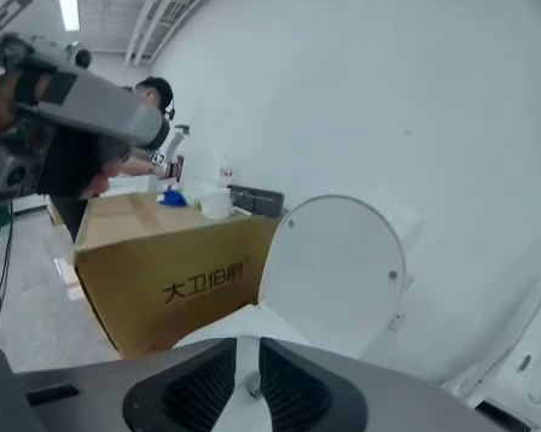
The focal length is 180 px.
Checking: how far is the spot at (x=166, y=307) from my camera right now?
51.6 cm.
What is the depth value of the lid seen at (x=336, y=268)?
41.1 cm.
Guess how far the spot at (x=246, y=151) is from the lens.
104.6 cm.
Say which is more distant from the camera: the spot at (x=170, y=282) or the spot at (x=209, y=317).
The spot at (x=209, y=317).
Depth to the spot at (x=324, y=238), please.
43.4 cm.
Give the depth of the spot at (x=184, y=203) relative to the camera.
76.2 cm.
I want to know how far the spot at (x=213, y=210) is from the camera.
63.8 cm.
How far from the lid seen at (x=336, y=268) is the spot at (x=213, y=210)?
45.0 cm.
